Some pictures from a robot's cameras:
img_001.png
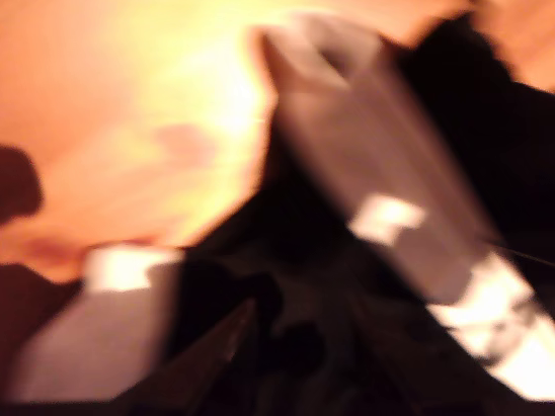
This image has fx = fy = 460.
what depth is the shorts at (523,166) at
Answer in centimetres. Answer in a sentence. I'd estimate 22.6 centimetres.
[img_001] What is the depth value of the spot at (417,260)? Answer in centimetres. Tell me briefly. Estimated at 21.1 centimetres.
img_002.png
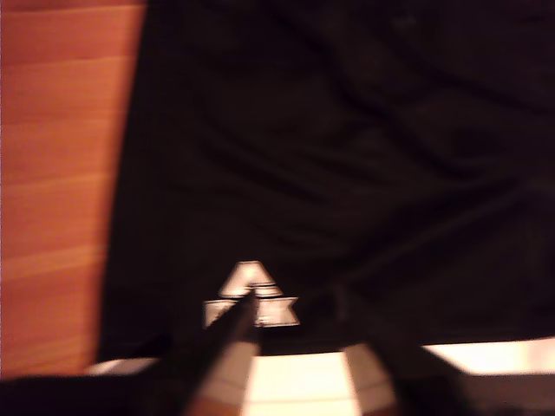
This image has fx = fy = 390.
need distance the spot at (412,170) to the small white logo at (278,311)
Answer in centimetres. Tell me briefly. roughly 14.0 centimetres
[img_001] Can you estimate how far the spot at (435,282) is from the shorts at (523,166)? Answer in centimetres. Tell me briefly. Roughly 7.5 centimetres.
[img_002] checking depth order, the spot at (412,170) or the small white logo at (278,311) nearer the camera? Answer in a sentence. It looks like the small white logo at (278,311) is nearer.
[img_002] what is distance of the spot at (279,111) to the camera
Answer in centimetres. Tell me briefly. Somewhere near 29.1 centimetres.
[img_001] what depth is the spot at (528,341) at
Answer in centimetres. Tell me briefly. Roughly 22.7 centimetres from the viewpoint.
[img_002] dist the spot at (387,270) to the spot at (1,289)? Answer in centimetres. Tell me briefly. Somewhere around 23.0 centimetres.
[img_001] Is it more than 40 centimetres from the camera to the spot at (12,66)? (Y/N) N
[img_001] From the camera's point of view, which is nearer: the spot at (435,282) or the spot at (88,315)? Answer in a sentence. It looks like the spot at (88,315) is nearer.
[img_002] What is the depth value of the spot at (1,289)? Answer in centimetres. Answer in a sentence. It's about 22.3 centimetres away.
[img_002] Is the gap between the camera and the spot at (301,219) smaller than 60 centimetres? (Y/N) Y
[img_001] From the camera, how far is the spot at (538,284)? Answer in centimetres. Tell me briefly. Maybe 23.1 centimetres.
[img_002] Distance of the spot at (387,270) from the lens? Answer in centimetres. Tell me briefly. About 25.6 centimetres.
